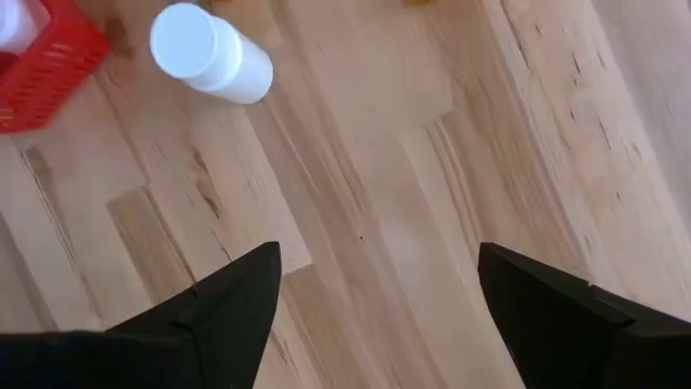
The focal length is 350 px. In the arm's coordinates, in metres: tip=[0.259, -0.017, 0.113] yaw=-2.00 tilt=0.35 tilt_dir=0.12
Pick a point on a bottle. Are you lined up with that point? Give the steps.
Bottle: at (205, 53)
Going straight down, the gripper lands at: (402, 212)
Offset right in the picture ~ -0.092 m
Offset up in the picture ~ 0.082 m
Picture right, in the arm's axes = (cos(yaw), sin(yaw)) = (cos(-2.00), sin(-2.00)) = (-0.416, -0.909)
Picture up, in the arm's axes = (-sin(yaw), cos(yaw)) = (0.909, -0.416)
Move = offset right * picture right + offset up * picture up = -0.092 * (-0.416, -0.909) + 0.082 * (0.909, -0.416) = (0.113, 0.050) m
New position = tip + move = (0.259, -0.017) + (0.113, 0.050) = (0.372, 0.033) m
Length of the move = sqrt(0.113**2 + 0.050**2) = 0.124 m
Lined up (within 0.02 m)? 0.124 >= 0.02, so no
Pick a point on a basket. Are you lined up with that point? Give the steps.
Basket: at (41, 75)
Going straight down, the gripper lands at: (402, 212)
Offset right in the picture ~ -0.223 m
Offset up in the picture ~ 0.086 m
Picture right, in the arm's axes = (cos(yaw), sin(yaw)) = (cos(-2.00), sin(-2.00)) = (-0.416, -0.909)
Picture up, in the arm's axes = (-sin(yaw), cos(yaw)) = (0.909, -0.416)
Move = offset right * picture right + offset up * picture up = -0.223 * (-0.416, -0.909) + 0.086 * (0.909, -0.416) = (0.171, 0.167) m
New position = tip + move = (0.259, -0.017) + (0.171, 0.167) = (0.430, 0.150) m
Length of the move = sqrt(0.171**2 + 0.167**2) = 0.239 m
Lined up (within 0.02 m)? 0.239 >= 0.02, so no
